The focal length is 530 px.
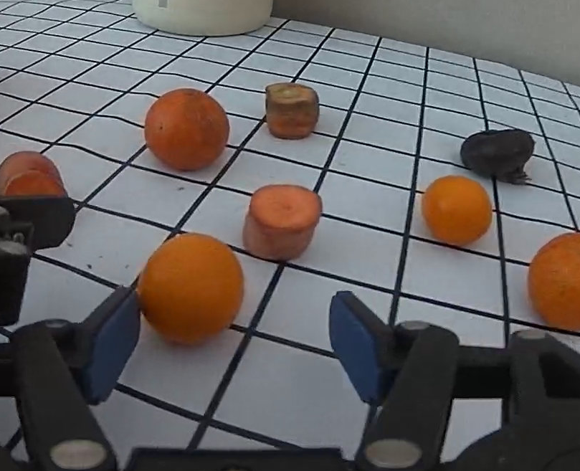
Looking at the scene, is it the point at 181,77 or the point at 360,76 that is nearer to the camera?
the point at 181,77

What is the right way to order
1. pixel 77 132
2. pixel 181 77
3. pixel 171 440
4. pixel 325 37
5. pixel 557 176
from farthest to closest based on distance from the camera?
pixel 325 37, pixel 181 77, pixel 557 176, pixel 77 132, pixel 171 440

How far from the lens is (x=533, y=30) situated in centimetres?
46.8

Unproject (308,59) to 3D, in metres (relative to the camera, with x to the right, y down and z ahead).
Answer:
(0.016, -0.140, 0.413)

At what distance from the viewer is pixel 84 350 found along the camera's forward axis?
0.090 metres

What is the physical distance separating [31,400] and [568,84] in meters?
0.532

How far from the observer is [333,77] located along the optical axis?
0.388 meters

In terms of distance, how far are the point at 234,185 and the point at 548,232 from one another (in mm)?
161

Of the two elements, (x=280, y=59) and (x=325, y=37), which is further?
(x=325, y=37)

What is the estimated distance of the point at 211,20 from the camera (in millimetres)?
420

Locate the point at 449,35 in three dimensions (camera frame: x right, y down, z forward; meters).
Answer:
(0.164, -0.196, 0.496)

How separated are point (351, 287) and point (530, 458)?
0.149 meters

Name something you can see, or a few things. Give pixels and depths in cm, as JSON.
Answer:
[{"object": "orange", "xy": [191, 288], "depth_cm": 13.8}]

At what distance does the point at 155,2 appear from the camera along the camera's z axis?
1.351 ft

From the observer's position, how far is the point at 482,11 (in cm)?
47.3

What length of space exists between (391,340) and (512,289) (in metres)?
0.141

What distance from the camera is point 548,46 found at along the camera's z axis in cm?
47.2

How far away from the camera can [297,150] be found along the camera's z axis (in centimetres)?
28.8
